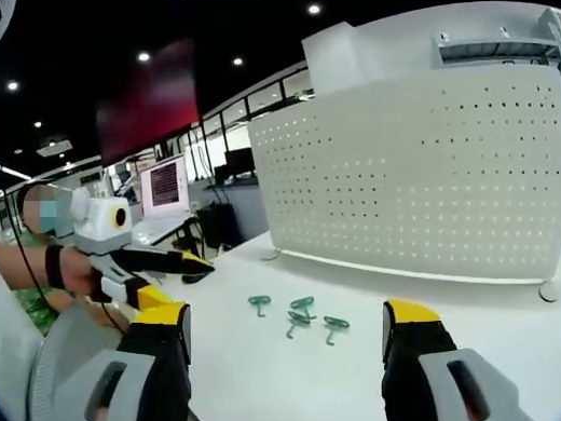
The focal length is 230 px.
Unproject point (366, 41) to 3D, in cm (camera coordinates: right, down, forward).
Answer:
(107.3, -211.7, 213.9)

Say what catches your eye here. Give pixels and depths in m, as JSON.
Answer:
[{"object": "white perforated mounting plate", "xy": [423, 186], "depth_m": 0.328}]

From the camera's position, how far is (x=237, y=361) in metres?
0.289

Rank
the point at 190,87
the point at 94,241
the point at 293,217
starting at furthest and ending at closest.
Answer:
1. the point at 190,87
2. the point at 293,217
3. the point at 94,241

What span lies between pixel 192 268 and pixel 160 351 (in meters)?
0.228

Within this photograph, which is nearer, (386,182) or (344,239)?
(386,182)

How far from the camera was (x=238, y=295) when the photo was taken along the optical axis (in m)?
0.476

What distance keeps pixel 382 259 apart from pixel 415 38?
9.167 feet

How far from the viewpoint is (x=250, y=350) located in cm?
31.0

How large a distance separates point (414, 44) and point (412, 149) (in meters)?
2.664

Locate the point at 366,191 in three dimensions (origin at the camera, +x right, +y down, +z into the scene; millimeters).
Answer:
(162, -35, 409)

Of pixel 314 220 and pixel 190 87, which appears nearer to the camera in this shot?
pixel 314 220

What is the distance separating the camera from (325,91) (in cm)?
257.1

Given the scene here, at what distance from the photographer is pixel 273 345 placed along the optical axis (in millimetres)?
313

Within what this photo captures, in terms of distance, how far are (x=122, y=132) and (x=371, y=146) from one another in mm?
908

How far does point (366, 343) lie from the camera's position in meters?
0.273

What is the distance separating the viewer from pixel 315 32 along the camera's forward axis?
93.92 inches

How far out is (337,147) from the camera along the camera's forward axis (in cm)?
42.1
